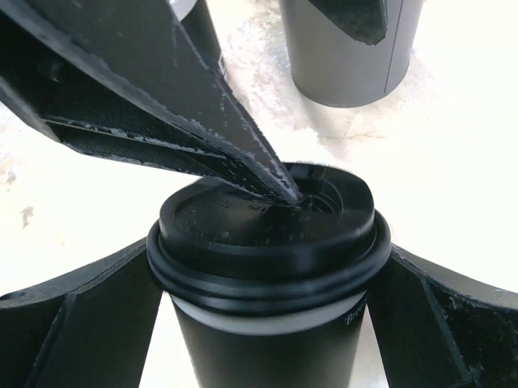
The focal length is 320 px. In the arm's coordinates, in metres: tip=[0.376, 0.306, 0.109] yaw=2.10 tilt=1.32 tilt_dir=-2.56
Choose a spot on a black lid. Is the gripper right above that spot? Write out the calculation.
Black lid: pixel (223, 244)
Spot straight below the gripper: (262, 237)
Offset right in the picture: about 0.002 m
Offset up in the picture: about -0.021 m
Picture right, in the arm's axes = (cos(yaw), sin(yaw)) = (cos(2.10), sin(2.10)) = (-0.505, 0.863)
Picture up, in the arm's axes = (-sin(yaw), cos(yaw)) = (-0.863, -0.505)
Move = offset right * picture right + offset up * picture up = 0.002 * (-0.505, 0.863) + (-0.021) * (-0.863, -0.505) = (0.017, 0.012) m
Goal = tip + move = (0.376, 0.306) + (0.017, 0.012) = (0.393, 0.318) m
Distance to move = sqrt(0.017^2 + 0.012^2) = 0.021 m
Lined up (within 0.02 m)? 0.021 >= 0.02, so no
